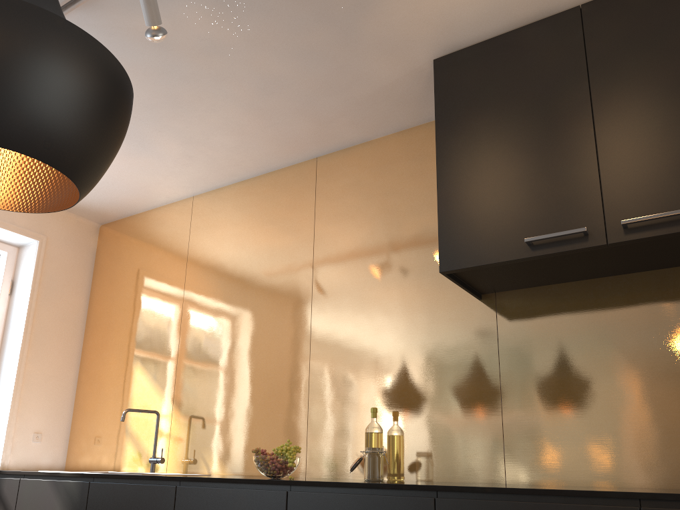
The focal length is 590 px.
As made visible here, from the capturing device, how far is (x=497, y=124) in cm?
253

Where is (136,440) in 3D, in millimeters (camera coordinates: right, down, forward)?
(-1347, 1226, 3831)

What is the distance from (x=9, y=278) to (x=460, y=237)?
347cm

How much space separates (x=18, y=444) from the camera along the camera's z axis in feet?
12.8

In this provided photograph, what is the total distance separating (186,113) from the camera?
330 centimetres

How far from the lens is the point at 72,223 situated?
4594 millimetres

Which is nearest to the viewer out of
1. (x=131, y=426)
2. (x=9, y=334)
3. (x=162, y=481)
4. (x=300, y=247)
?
(x=162, y=481)

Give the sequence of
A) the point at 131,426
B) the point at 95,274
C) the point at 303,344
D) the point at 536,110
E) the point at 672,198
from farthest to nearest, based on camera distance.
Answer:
the point at 95,274 > the point at 131,426 > the point at 303,344 > the point at 536,110 > the point at 672,198

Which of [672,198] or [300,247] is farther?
[300,247]

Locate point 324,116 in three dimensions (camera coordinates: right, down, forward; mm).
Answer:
(-86, -755, 3299)

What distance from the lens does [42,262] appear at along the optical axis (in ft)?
14.1

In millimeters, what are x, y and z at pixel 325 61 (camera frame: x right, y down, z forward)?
(-68, -912, 2874)

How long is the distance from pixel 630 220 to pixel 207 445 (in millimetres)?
2624

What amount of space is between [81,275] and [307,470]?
8.43 feet

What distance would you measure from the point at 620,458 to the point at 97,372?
3502 mm

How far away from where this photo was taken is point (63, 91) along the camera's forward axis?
991 mm

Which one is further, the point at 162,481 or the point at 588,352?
the point at 162,481

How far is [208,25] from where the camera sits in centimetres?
267

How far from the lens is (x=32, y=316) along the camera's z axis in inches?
164

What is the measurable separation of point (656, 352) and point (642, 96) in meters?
1.00

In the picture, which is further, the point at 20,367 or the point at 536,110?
the point at 20,367

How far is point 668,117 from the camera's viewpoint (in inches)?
85.0

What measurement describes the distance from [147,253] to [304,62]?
213cm
